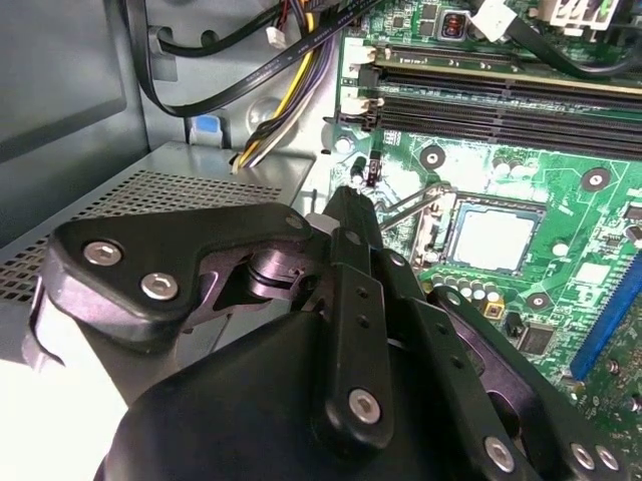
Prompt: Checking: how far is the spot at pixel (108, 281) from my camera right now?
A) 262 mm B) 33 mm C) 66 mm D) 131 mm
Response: C

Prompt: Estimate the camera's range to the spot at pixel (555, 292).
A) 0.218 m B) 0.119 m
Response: A

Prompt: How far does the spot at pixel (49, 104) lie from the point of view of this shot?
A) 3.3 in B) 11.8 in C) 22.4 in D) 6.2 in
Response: D

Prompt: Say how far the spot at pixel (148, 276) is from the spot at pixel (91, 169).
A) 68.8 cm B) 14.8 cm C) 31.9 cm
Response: B

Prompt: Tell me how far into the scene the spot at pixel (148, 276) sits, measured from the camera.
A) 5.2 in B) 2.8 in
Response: B

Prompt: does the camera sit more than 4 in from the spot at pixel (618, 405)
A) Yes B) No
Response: A

